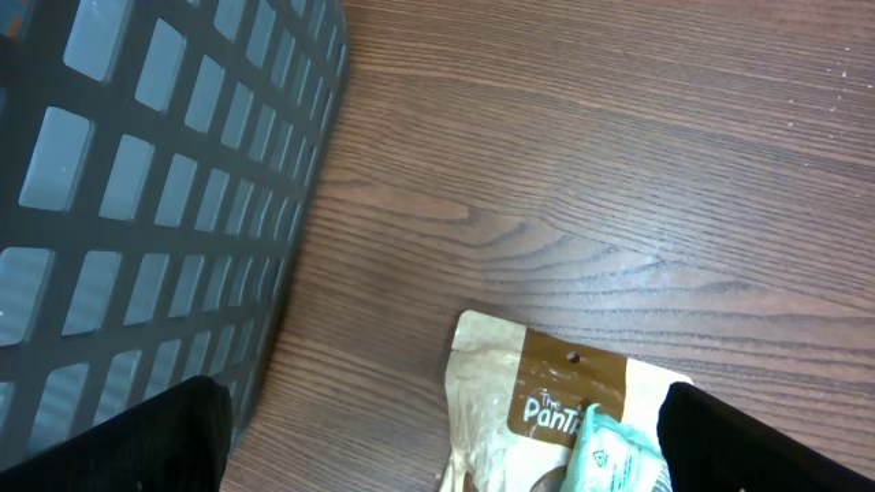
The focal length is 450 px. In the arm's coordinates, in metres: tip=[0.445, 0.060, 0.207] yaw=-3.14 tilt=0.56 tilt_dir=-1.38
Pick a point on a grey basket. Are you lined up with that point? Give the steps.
Grey basket: pixel (171, 96)
Where the gripper would land: (472, 326)
Offset right in the image ≈ -0.091 m
Offset up in the image ≈ 0.086 m
Image right, in the arm's axes = (cos(yaw), sin(yaw)) = (cos(-3.14), sin(-3.14)) = (-1.000, -0.002)
Image up, in the arm's axes = (-sin(yaw), cos(yaw)) = (0.002, -1.000)
Move = offset right · image right + offset up · image up = -0.091 · (-1.000, -0.002) + 0.086 · (0.002, -1.000) = (0.091, -0.086) m
New position = tip + move = (0.445, 0.060) + (0.091, -0.086) = (0.536, -0.026) m
Distance to move = √(0.091² + (-0.086)²) = 0.125 m
Lined up (within 0.02 m)? 0.125 ≥ 0.02, so no
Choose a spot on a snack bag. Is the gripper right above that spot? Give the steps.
Snack bag: pixel (527, 377)
Where the gripper would land: (472, 326)
Offset right in the image ≈ 0.035 m
Offset up in the image ≈ -0.029 m
Image right, in the arm's axes = (cos(yaw), sin(yaw)) = (cos(-3.14), sin(-3.14)) = (-1.000, -0.002)
Image up, in the arm's axes = (-sin(yaw), cos(yaw)) = (0.002, -1.000)
Move = offset right · image right + offset up · image up = 0.035 · (-1.000, -0.002) + (-0.029) · (0.002, -1.000) = (-0.035, 0.029) m
New position = tip + move = (0.445, 0.060) + (-0.035, 0.029) = (0.410, 0.089) m
Distance to move = √((-0.035)² + 0.029²) = 0.045 m
Lined up (within 0.02 m)? 0.045 ≥ 0.02, so no
